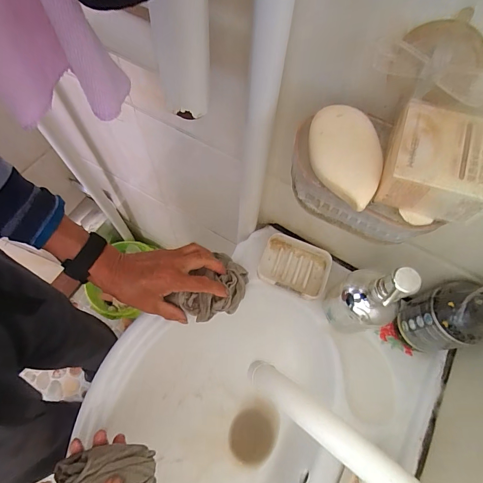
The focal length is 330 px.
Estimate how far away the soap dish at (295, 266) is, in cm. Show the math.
Edges: (262, 253), (328, 279)
True span ≈ 11.4 cm
Apparent span = sqrt((328 - 262)^2 + (279 - 253)^2) = 71 px
Depth = focal length * true span / apparent span = 330 * 11.4 / 71 = 53.0 cm
